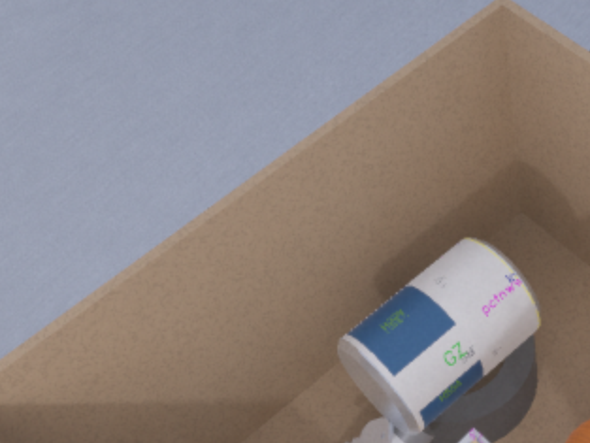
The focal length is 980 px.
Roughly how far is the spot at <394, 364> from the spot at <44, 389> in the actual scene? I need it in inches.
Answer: 7.6
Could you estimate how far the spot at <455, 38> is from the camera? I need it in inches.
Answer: 23.7
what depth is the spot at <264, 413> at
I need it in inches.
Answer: 28.2
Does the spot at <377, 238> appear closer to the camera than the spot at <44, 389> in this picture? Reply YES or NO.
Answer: NO.
